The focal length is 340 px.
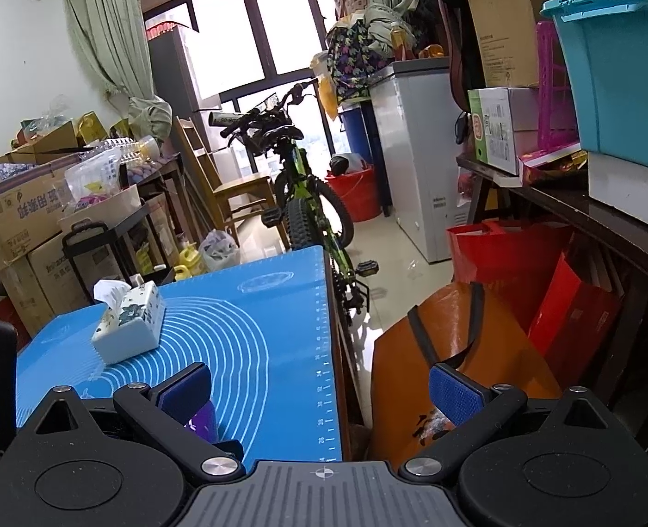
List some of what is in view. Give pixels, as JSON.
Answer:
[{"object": "bicycle", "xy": [307, 202]}, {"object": "purple cup", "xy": [203, 418]}]

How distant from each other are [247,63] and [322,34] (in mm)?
673

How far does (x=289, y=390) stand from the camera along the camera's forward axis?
289mm

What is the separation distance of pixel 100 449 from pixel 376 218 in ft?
6.723

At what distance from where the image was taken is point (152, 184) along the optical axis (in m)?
1.557

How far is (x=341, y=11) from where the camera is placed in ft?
6.263

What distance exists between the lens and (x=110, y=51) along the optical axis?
1368 millimetres

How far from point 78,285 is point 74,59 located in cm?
154.1

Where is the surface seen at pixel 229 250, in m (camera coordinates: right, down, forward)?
(-0.476, -0.069, 1.715)

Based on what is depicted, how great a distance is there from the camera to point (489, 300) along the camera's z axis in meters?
0.583

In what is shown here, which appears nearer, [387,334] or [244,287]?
[244,287]

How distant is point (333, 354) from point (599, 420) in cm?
27.7

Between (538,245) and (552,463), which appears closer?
(552,463)

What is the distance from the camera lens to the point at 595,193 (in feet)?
1.496

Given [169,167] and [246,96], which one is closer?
[169,167]

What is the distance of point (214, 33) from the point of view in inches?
95.23

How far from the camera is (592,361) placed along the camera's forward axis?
0.507m

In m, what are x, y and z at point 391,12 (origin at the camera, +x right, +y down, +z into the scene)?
(0.325, -1.243, 1.356)
